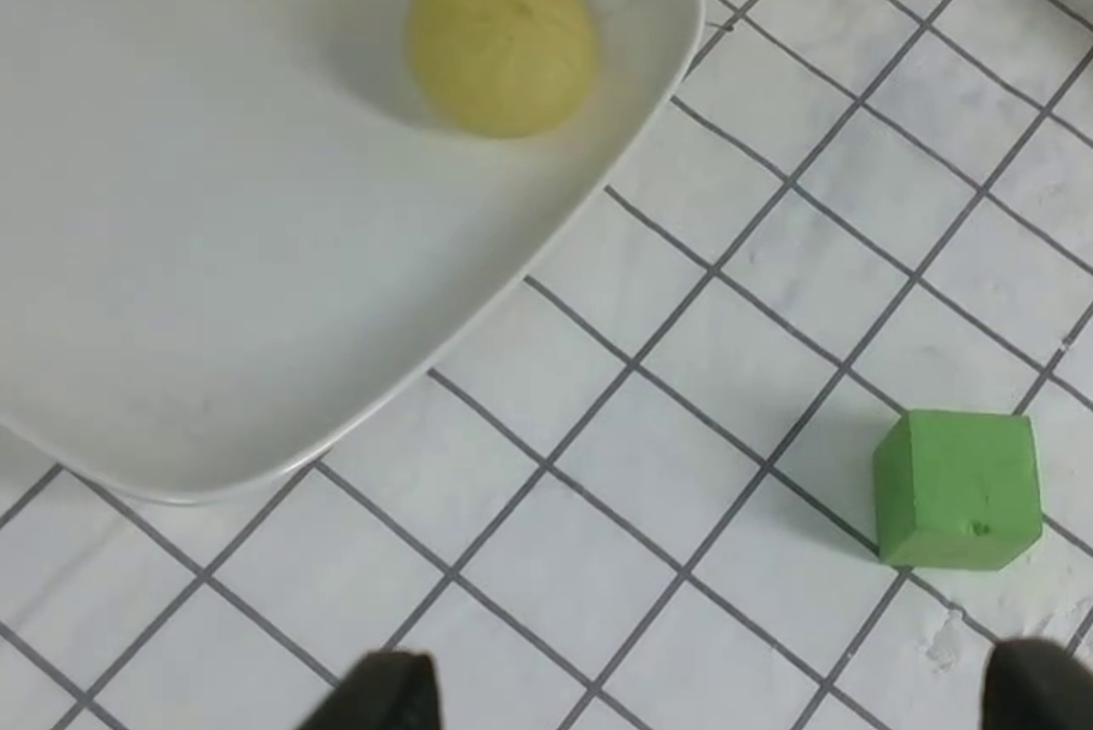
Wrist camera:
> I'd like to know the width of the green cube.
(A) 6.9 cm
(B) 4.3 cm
(B) 4.3 cm
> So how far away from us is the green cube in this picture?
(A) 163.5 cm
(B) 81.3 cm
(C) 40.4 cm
(C) 40.4 cm
